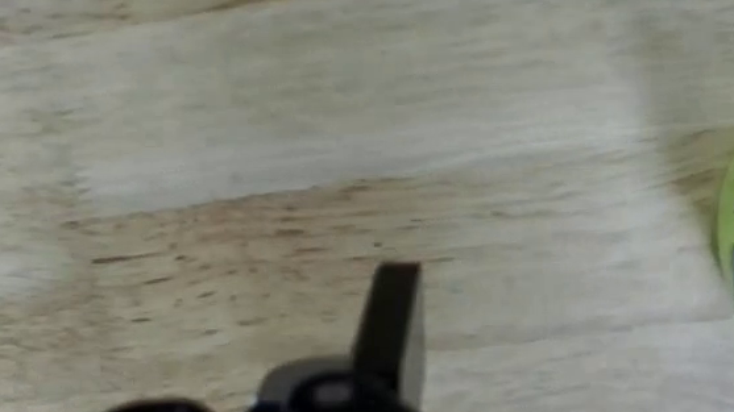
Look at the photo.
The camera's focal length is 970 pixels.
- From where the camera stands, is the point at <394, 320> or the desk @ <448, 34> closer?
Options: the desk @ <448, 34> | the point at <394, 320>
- the point at <394, 320>
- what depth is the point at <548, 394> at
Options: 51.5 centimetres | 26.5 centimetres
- 26.5 centimetres
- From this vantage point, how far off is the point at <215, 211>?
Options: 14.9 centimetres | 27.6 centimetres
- 27.6 centimetres
